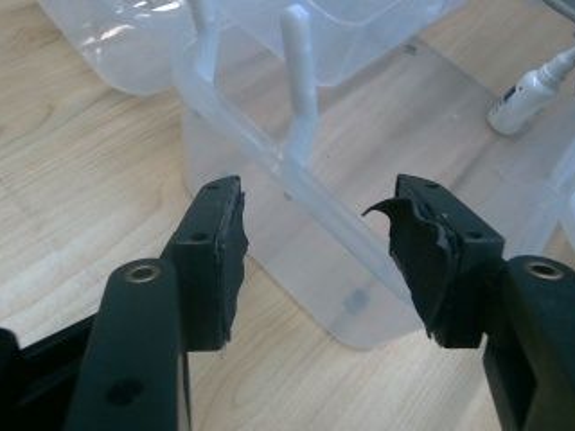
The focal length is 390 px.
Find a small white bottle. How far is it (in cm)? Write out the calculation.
Position in the image: (530, 94)
Opposite edges: (524, 75), (548, 99)
Apparent span = √((548 - 524)² + (99 - 75)²) = 34 px
Real span ≈ 2.8 cm
Depth = focal length · real span / apparent span = 390 · 2.8 / 34 = 32.1 cm
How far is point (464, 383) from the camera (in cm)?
23.6
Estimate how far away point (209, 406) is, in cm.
19.9
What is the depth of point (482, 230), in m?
0.08
